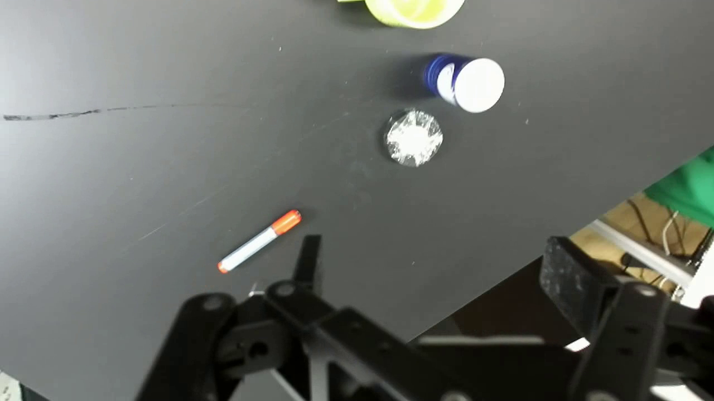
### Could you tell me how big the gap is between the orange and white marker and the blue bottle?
8.9 inches

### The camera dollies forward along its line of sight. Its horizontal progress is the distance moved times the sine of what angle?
26 deg

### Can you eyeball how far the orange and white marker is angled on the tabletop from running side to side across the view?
35 deg

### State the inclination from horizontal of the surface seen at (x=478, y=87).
4 deg

